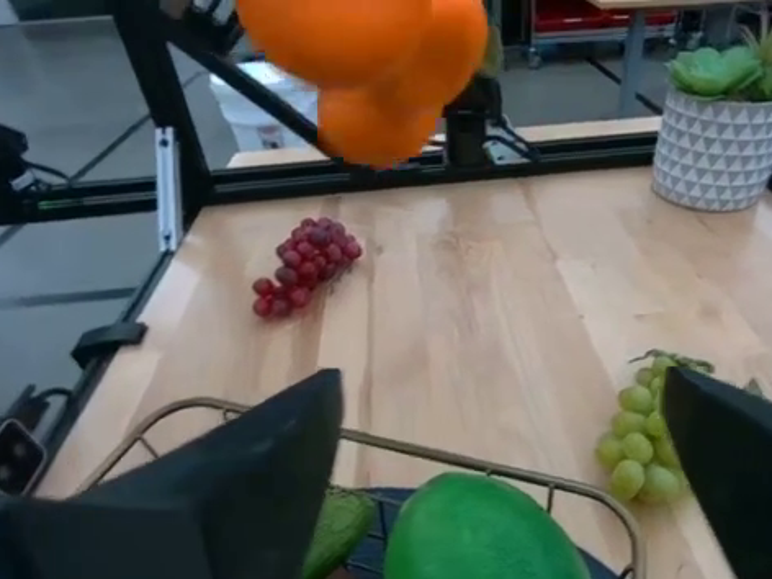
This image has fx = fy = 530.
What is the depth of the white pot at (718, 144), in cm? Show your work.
True size: about 12.0 cm
Opposite edges: (719, 209), (726, 102)
Apparent size = sqrt((726 - 719)^2 + (209 - 102)^2) = 107 px
Distance from the camera = focal length * true size / apparent size = 530 * 12.0 / 107 = 59.4 cm
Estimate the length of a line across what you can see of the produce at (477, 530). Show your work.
True size: about 6.1 cm
Opposite edges: (393, 530), (563, 530)
Apparent size = 563 - 393 = 170 px
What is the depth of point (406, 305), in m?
0.504
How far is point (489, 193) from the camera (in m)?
0.680
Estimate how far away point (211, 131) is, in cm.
317.3
